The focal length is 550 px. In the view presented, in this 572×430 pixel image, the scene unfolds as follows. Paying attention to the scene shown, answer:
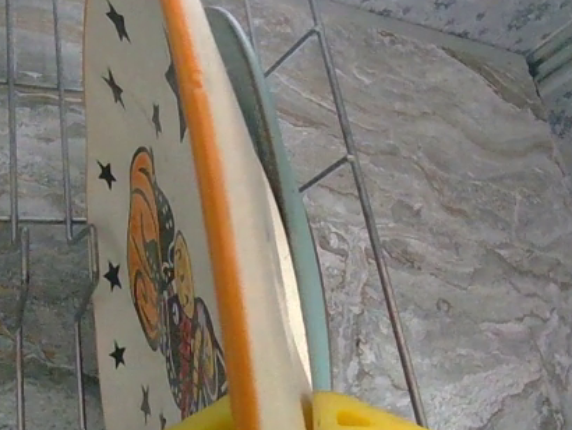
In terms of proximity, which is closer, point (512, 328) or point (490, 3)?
point (512, 328)

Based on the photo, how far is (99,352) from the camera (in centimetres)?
24.2

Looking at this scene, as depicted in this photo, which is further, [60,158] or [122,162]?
[60,158]

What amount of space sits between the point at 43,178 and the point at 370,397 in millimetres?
243

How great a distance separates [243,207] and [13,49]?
0.323 metres

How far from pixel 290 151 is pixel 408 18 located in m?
0.261

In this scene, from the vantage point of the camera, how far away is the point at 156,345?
186 millimetres

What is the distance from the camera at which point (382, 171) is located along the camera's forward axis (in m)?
0.444

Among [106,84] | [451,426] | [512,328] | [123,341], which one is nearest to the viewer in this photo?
[106,84]

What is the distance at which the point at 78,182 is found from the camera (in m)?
0.315

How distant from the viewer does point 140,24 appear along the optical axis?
141 mm

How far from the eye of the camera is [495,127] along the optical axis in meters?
0.548

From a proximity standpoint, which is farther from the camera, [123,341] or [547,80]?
[547,80]

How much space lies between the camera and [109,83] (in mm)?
183

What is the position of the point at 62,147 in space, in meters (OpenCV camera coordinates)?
(-0.130, -0.039, 0.316)

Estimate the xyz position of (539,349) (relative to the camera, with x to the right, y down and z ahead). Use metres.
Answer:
(0.212, 0.113, 0.454)

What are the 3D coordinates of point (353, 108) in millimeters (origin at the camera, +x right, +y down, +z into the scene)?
(56, -89, 455)

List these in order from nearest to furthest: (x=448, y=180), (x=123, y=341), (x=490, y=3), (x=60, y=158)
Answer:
(x=123, y=341)
(x=60, y=158)
(x=448, y=180)
(x=490, y=3)

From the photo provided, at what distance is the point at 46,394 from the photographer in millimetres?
266

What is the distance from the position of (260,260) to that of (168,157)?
89 millimetres

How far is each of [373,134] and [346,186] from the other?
64mm

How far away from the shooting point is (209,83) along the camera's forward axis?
67 millimetres

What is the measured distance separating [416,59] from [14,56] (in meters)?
0.356
